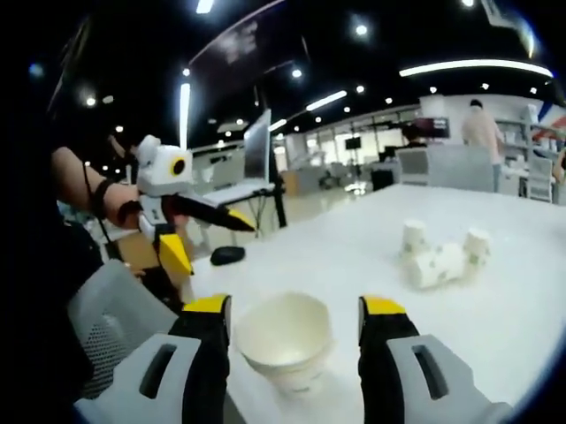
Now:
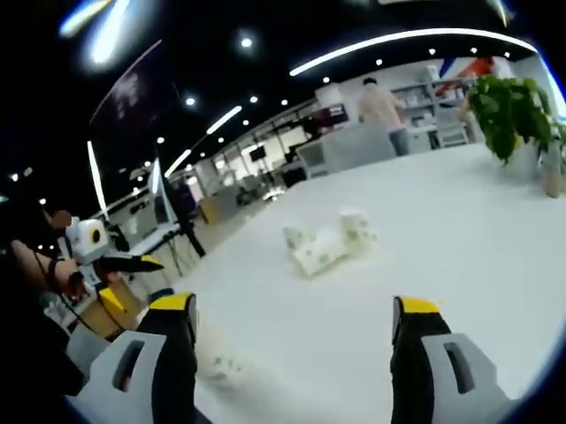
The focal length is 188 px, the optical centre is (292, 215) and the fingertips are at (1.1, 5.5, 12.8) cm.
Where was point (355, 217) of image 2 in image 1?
[481, 242]
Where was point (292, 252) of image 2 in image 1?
[411, 257]
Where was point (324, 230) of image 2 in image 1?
[451, 245]
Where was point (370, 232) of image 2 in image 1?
[487, 262]
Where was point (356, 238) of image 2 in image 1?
[475, 263]
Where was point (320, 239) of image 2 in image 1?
[446, 254]
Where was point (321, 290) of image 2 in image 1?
[432, 306]
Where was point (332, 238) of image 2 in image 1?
[457, 256]
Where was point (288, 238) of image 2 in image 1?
[407, 240]
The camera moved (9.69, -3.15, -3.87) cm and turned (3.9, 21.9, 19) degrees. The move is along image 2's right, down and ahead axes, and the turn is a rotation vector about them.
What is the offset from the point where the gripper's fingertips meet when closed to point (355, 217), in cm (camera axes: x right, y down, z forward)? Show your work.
Same point in image 1: (481, 242)
Lens distortion: too large to triangulate
Depth by eye ≈ 29.5 cm
Right of the camera ≈ 10.1 cm
Down from the camera ≈ 0.4 cm
Offset = (right, down, depth) - fingertips = (10.1, 0.4, 29.5) - (1.1, 5.5, 12.8) = (9.0, -5.1, 16.7) cm
Would the fingertips close on that exact spot? no
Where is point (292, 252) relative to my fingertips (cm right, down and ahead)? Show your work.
Same point in image 1: (411, 257)
Lens distortion: too large to triangulate
Depth by eye ≈ 32.6 cm
Right of the camera ≈ 0.0 cm
Down from the camera ≈ 6.6 cm
Offset = (right, down, depth) - fingertips = (0.0, 6.6, 32.6) - (1.1, 5.5, 12.8) = (-1.1, 1.1, 19.8) cm
Would the fingertips close on that exact spot? no
